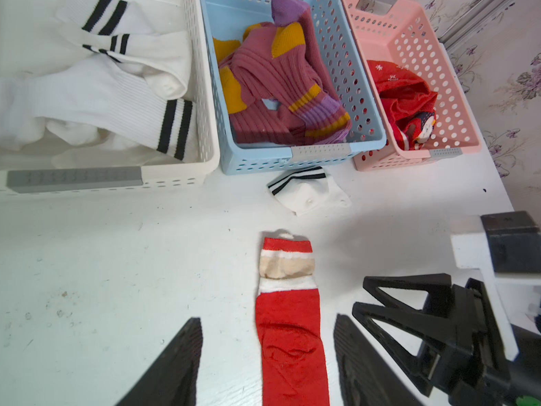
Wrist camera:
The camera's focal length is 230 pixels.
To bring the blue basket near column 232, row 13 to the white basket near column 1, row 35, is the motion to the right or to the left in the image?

left

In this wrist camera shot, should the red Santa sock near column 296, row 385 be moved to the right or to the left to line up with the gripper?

left

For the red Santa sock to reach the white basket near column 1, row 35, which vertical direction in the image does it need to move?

up

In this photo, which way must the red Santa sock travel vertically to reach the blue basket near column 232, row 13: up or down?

up

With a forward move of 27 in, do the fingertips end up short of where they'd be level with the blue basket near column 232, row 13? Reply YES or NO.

NO

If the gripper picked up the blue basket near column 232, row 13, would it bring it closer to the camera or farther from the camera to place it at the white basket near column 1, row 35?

closer

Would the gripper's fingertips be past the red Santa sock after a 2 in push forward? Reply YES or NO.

NO

